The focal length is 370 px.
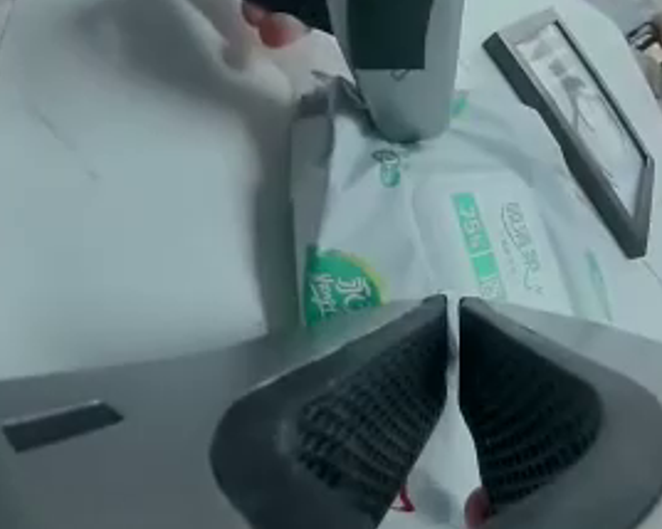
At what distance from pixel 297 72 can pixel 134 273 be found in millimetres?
91

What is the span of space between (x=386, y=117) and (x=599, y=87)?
0.307 m

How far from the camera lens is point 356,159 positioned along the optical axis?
11.9 centimetres

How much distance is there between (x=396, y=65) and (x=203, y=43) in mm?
77

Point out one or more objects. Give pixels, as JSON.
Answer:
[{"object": "wet wipes pack", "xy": [460, 228]}]

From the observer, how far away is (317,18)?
0.102 metres

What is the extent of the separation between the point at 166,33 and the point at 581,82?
12.63 inches

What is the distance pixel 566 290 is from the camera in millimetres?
143

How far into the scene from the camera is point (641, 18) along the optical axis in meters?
1.124

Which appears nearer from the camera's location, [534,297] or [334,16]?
[334,16]

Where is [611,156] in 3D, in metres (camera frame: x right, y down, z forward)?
(0.234, -0.077, 0.249)

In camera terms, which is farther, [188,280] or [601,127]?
[601,127]

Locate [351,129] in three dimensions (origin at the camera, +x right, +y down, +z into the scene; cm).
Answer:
(0.6, -4.3, 11.9)

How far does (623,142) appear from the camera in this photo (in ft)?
0.880

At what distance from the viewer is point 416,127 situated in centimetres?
11.4

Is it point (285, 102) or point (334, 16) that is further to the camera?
point (285, 102)

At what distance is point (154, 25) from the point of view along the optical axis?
115 millimetres

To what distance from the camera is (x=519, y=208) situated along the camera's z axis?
5.43 inches
